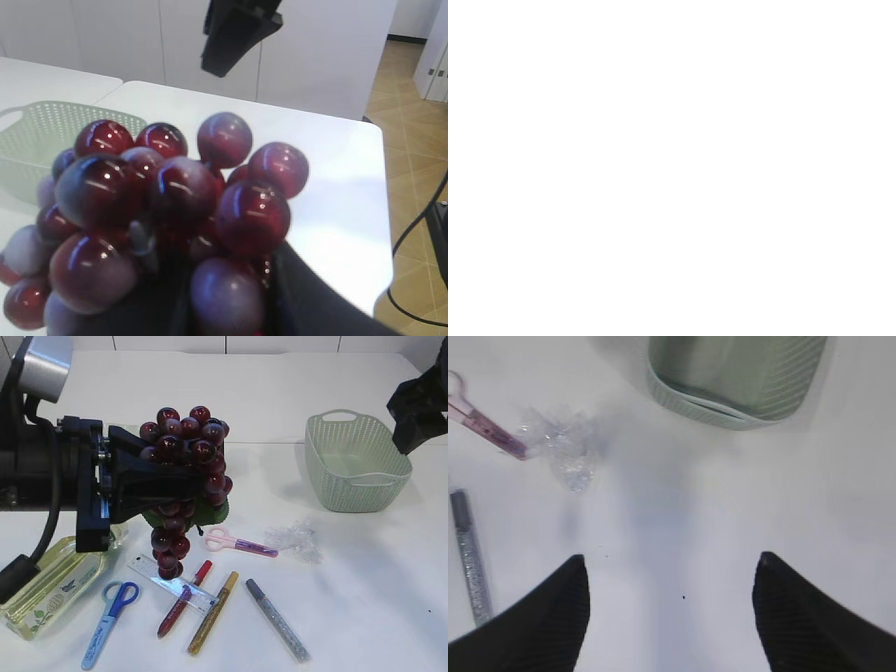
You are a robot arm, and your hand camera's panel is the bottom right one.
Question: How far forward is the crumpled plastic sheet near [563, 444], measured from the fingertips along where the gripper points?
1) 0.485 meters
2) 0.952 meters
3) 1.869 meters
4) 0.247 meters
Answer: 4

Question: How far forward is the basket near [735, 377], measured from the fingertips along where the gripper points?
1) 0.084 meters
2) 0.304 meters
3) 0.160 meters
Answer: 2

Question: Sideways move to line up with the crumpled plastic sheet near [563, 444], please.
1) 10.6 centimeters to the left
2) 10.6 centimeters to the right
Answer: 1

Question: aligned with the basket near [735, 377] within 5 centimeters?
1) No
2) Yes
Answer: 1

